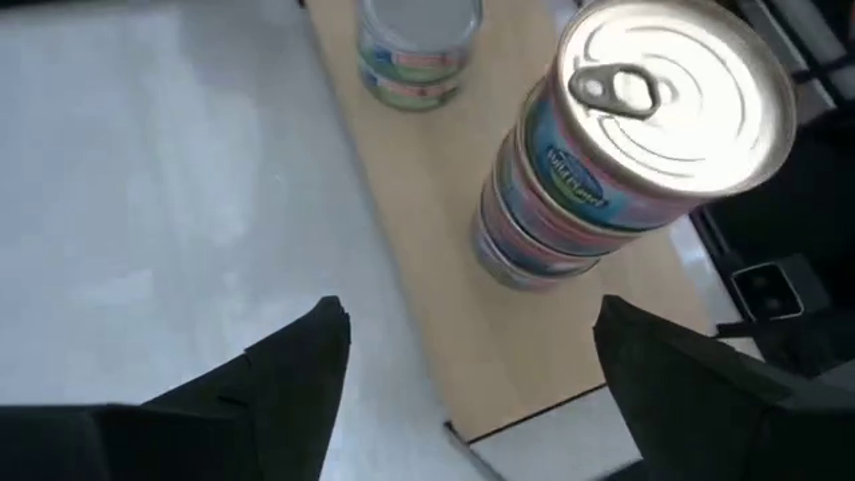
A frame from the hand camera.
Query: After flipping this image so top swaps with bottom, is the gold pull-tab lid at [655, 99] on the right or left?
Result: right
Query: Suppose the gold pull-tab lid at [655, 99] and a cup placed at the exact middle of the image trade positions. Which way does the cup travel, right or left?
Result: right
